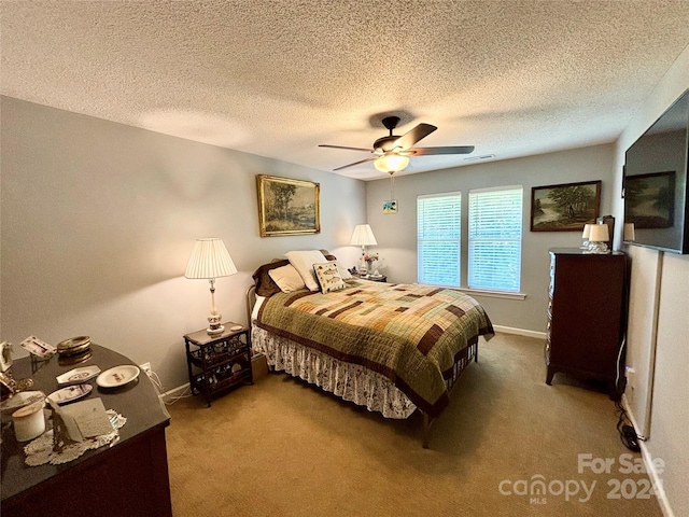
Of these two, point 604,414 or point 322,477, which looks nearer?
point 322,477

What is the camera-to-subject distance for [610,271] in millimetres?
2307

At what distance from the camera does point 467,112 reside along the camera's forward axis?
220 centimetres

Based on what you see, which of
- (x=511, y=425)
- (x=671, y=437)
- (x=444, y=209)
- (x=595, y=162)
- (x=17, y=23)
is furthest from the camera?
(x=444, y=209)

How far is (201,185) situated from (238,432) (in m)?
2.25

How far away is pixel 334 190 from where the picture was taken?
4371mm

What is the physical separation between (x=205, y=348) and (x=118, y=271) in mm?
930

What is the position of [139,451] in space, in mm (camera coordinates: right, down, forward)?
(-695, 655, 934)

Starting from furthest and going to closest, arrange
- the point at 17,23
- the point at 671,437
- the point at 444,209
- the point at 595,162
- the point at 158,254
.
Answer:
1. the point at 444,209
2. the point at 595,162
3. the point at 158,254
4. the point at 671,437
5. the point at 17,23

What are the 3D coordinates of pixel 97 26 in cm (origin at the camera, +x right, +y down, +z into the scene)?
(-108, -101, 120)

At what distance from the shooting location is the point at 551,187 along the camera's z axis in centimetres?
341

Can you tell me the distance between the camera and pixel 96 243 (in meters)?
2.13

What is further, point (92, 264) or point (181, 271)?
point (181, 271)

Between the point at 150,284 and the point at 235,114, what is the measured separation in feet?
5.35

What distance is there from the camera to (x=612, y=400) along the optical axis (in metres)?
2.33

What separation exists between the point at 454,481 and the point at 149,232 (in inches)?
115

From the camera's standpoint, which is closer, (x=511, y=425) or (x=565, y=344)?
(x=511, y=425)

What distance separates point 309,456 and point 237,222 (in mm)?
2343

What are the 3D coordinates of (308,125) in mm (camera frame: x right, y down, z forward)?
(-313, -1153, 2389)

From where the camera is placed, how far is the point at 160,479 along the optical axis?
0.98 m

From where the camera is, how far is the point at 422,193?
4426 mm

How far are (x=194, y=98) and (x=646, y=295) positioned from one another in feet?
11.0

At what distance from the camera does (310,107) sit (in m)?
2.04
